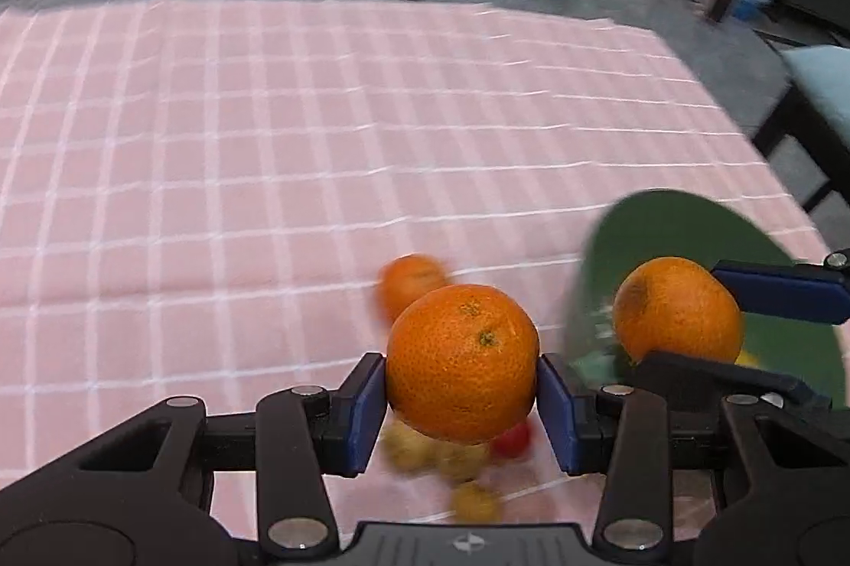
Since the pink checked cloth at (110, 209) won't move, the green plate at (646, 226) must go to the left in the image to meet it.
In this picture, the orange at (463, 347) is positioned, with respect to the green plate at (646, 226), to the left.
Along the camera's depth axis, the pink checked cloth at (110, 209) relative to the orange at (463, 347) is farther.
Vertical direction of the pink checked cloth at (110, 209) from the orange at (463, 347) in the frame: up
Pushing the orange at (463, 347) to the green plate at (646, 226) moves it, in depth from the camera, farther
